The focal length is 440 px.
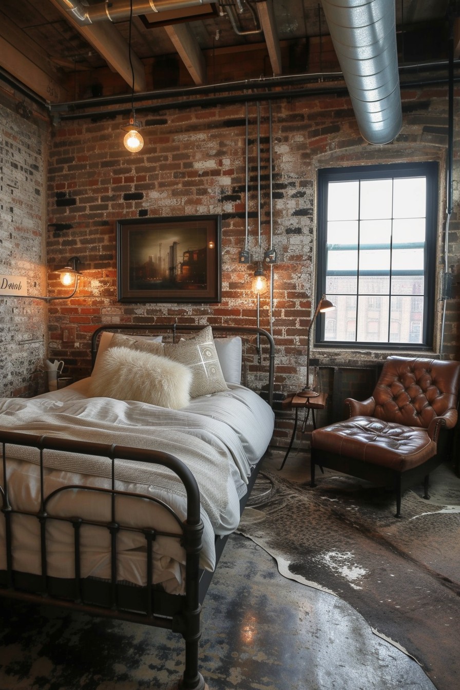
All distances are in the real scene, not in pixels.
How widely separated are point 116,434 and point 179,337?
2270 mm

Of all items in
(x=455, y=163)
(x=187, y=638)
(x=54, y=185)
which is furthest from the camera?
(x=54, y=185)

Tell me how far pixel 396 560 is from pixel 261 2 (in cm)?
348

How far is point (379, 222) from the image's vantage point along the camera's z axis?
12.6 feet

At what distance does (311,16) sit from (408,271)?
7.07 ft

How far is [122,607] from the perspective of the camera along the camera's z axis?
1.50 m

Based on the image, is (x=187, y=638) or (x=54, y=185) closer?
(x=187, y=638)

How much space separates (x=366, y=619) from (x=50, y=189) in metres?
4.33

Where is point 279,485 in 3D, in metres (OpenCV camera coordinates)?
(0.35, 1.01, 3.18)

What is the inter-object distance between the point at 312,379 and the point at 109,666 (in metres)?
2.70

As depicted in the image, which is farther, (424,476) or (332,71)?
(332,71)

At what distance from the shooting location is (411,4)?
10.8 ft

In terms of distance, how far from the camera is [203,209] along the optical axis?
397cm

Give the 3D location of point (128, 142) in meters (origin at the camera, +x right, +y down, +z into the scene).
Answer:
(-0.69, -1.38, 3.03)

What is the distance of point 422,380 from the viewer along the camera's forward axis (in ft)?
11.0

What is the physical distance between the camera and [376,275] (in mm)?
3848

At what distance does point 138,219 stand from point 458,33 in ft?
9.43

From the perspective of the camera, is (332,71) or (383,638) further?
(332,71)

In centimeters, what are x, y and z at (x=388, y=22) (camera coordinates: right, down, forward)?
(81, -165, 227)

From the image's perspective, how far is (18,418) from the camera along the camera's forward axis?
218cm

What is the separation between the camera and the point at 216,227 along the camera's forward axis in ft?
12.9

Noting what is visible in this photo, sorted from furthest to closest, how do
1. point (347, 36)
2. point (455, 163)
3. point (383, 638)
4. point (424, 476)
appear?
point (455, 163)
point (424, 476)
point (347, 36)
point (383, 638)

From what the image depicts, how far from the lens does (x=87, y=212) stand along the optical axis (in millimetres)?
4250
